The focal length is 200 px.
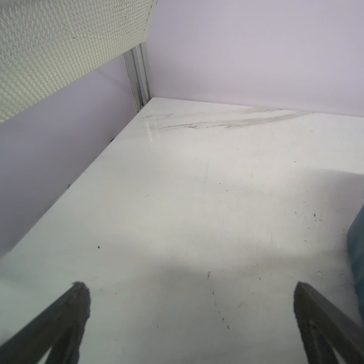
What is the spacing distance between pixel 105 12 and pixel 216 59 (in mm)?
284

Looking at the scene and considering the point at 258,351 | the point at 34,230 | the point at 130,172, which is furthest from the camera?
the point at 130,172

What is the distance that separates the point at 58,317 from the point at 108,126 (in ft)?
1.186

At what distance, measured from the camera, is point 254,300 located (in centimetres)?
16.4

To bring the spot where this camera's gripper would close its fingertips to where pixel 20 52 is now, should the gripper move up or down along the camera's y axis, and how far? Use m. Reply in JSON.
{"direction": "up", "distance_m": 0.112}

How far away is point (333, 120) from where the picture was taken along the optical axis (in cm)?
32.4

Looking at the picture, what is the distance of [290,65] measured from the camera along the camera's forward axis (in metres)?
0.344

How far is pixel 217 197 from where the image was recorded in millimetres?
239

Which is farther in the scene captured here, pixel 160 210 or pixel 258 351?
pixel 160 210

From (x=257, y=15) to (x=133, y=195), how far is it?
32.8cm

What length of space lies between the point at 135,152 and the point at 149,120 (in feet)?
0.289

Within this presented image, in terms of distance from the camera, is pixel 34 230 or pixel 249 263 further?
pixel 34 230

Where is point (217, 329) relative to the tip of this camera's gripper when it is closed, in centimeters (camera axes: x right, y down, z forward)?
(2.2, 5.5, 6.0)

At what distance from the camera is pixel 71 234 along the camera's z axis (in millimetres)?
229

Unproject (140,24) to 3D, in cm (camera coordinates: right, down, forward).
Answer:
(-4.0, -14.4, 20.1)

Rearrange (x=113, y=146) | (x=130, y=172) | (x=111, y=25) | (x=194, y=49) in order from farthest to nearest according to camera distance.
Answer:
(x=194, y=49) > (x=113, y=146) > (x=130, y=172) > (x=111, y=25)

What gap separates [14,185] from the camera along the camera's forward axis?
0.263 metres

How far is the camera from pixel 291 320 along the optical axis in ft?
0.498

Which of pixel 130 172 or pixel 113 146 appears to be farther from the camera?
pixel 113 146

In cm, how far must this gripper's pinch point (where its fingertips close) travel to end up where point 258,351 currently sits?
9.3

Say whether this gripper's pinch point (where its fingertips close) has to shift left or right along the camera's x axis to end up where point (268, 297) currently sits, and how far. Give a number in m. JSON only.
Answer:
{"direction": "right", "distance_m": 0.066}

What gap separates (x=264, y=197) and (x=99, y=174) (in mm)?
219

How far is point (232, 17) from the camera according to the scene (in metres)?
0.332

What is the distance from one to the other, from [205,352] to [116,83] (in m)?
0.406

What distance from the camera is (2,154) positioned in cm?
24.5

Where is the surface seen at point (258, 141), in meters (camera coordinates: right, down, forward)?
(0.117, -0.058, 0.305)

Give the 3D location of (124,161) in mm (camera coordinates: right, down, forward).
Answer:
(-83, -29, 306)
